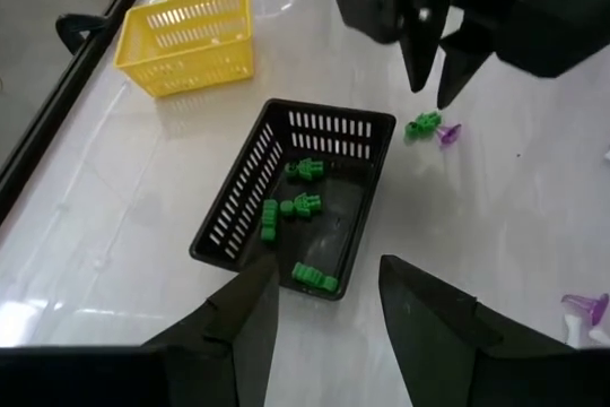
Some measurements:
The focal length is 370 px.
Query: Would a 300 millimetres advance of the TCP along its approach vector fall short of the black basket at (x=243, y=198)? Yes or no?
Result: no
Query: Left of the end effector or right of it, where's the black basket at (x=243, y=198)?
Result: left
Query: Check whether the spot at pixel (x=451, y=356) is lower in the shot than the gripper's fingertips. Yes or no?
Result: yes
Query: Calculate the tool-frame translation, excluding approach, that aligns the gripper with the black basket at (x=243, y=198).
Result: 54 millimetres left; 40 millimetres down
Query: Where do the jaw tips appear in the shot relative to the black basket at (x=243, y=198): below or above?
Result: below
